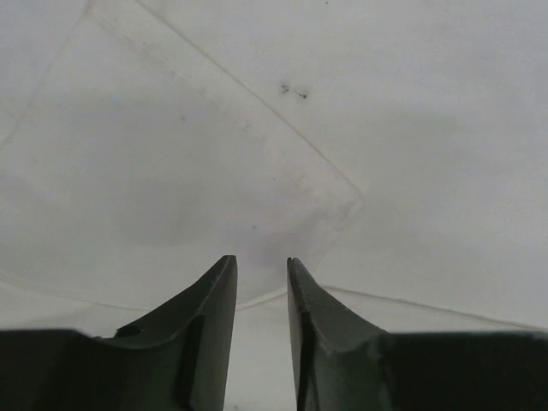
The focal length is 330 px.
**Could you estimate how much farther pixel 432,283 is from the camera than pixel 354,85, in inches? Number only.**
1.3

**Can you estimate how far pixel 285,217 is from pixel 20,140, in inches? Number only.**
6.3

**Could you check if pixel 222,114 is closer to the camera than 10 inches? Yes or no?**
yes

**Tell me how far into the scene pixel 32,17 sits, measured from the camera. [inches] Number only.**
6.8

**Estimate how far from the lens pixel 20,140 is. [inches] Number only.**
7.5

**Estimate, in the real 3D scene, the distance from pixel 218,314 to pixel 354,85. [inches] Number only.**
5.6

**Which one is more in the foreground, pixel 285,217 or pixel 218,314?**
pixel 218,314

